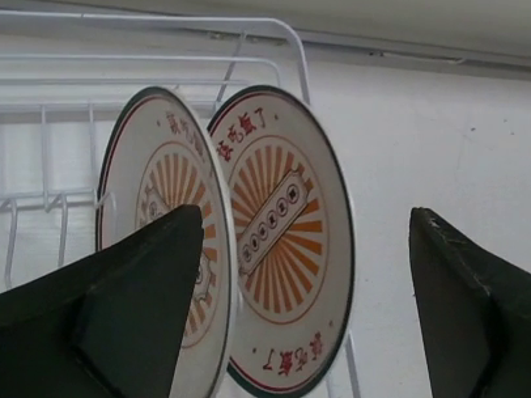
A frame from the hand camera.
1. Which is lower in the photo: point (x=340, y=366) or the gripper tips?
In the photo, point (x=340, y=366) appears lower than the gripper tips.
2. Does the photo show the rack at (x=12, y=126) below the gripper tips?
No.
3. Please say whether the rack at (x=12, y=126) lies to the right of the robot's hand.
no
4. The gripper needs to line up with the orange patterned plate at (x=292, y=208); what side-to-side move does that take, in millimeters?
11 mm to the left, more or less.
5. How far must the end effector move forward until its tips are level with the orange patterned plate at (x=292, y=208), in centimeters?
About 8.0 cm.
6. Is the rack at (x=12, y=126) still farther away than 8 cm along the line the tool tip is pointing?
yes
